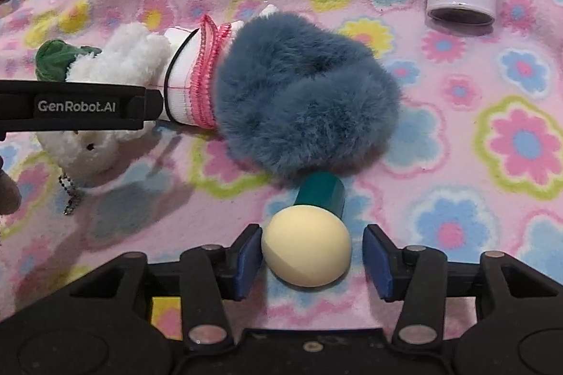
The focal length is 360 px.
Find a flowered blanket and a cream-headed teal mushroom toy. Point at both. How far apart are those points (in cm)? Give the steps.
Flowered blanket: pixel (541, 141), depth ≈ 19.2 cm
Cream-headed teal mushroom toy: pixel (306, 240), depth ≈ 12.7 cm
Offset in the image plane ≈ 14.9 cm
Depth offset = 19.2 - 12.7 = 6.5 cm
Distance = √(offset in the image plane² + depth offset²) = √(14.9² + 6.5²) = 16.3 cm
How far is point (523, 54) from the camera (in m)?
0.25
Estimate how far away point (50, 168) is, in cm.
22.8
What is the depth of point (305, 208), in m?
0.14
